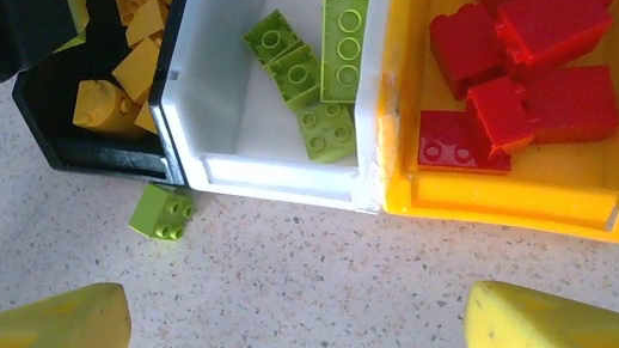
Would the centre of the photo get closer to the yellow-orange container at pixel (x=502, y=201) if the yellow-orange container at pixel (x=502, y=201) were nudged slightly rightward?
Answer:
No
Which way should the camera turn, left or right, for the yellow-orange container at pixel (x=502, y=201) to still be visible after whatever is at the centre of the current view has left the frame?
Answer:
Right
